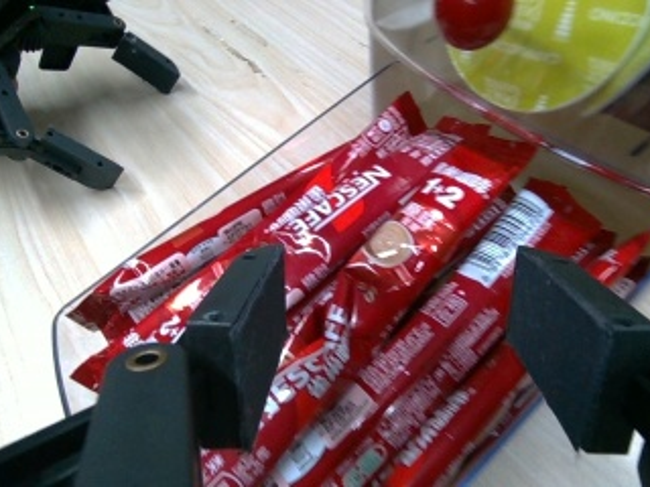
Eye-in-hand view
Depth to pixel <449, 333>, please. 4.7 inches
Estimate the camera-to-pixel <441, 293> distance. 5.0 inches
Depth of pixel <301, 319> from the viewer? 5.4 inches
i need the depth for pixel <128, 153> 11.6 inches
